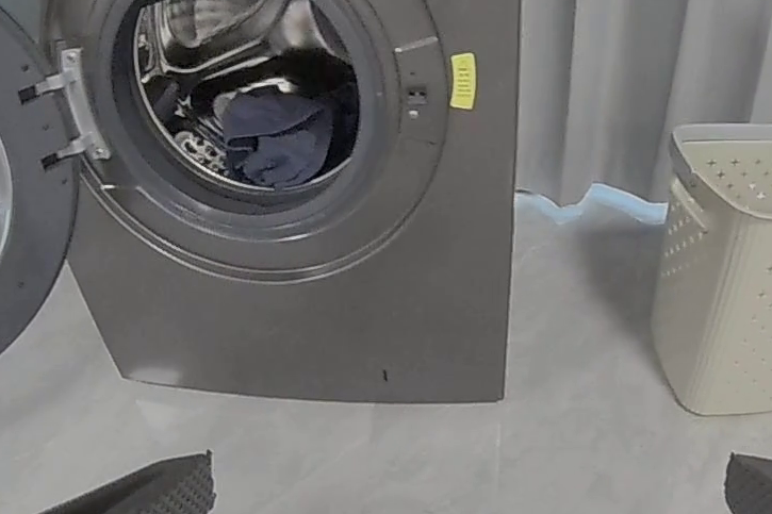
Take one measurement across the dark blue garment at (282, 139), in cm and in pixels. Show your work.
Physical size ≈ 13.6 cm
Opposite edges: (227, 139), (331, 139)
Apparent size = 331 - 227 = 104 px
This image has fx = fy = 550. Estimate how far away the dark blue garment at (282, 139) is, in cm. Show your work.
Depth = focal length · physical size / apparent size = 550 · 13.6 / 104 = 71.9 cm
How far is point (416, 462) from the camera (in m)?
0.692
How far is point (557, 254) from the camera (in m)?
1.099
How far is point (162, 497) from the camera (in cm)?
8.1
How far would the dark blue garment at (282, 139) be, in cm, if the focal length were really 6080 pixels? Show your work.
Depth = focal length · physical size / apparent size = 6080 · 13.6 / 104 = 795.1 cm
